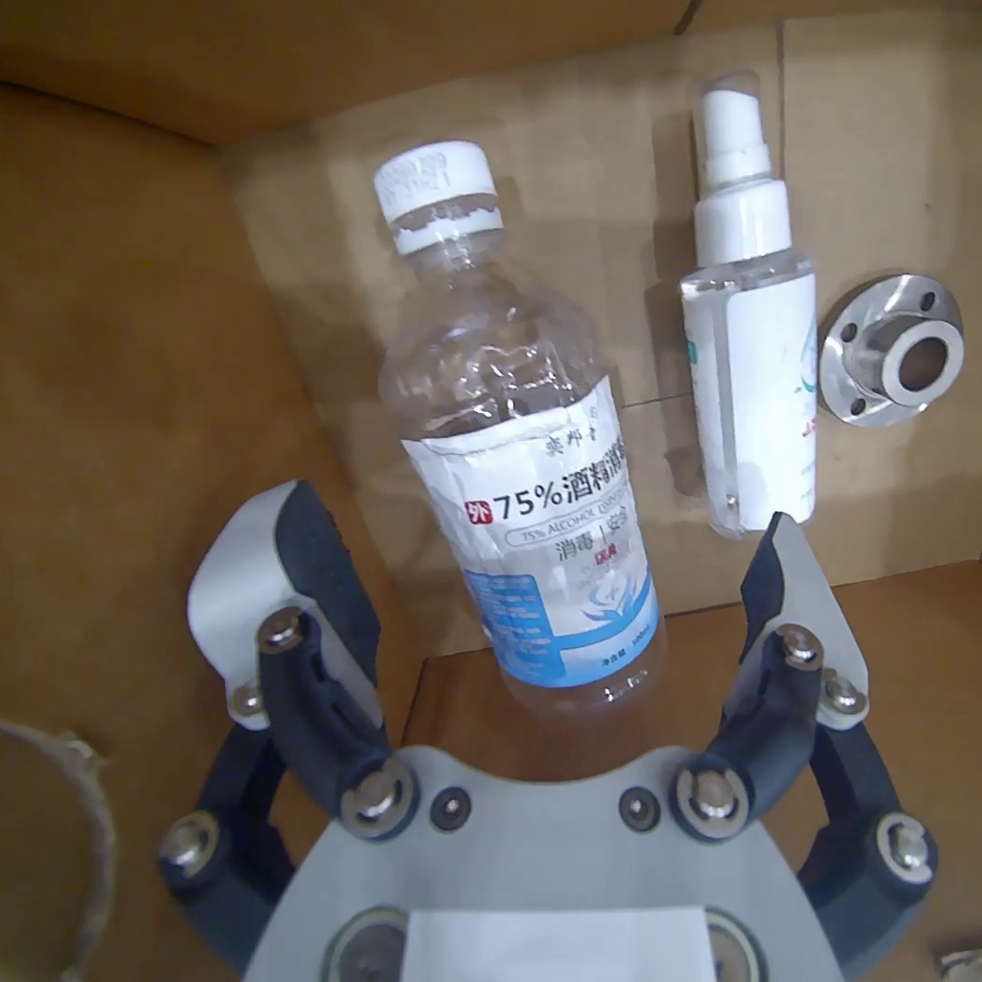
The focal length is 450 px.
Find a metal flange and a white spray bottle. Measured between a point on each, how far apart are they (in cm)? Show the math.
Metal flange: at (893, 348), depth ≈ 14.1 cm
White spray bottle: at (753, 354), depth ≈ 12.9 cm
Gap in the image plane ≈ 5.3 cm
Depth gap = 14.1 - 12.9 = 1.2 cm
Straight-line distance = sqrt(gap in the image plane^2 + depth gap^2) = sqrt(5.3^2 + 1.2^2) = 5.4 cm
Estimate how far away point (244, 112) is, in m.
0.11
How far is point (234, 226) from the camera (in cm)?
13.8
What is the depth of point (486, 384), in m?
0.11
